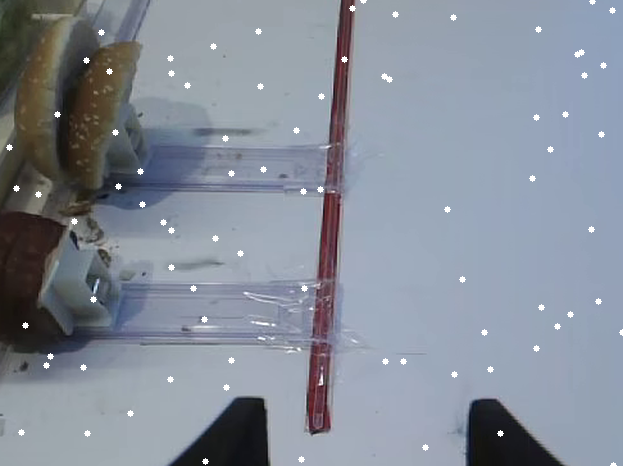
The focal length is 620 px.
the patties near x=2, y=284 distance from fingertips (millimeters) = 233
